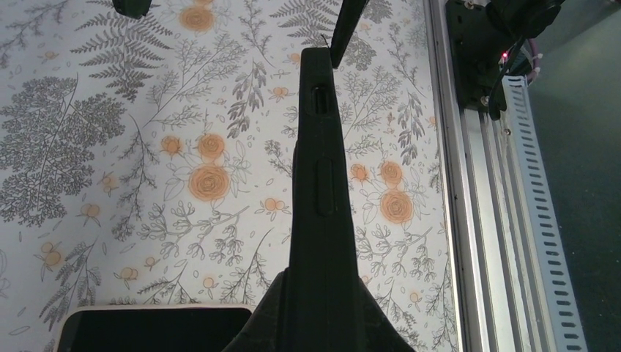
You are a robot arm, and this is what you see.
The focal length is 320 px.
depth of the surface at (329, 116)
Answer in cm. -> Approx. 9.1 cm.
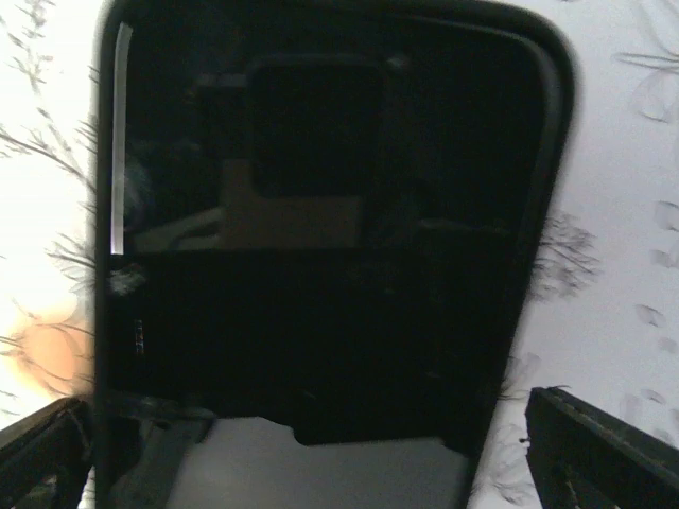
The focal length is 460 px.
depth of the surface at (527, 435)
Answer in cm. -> Approx. 9.8 cm.
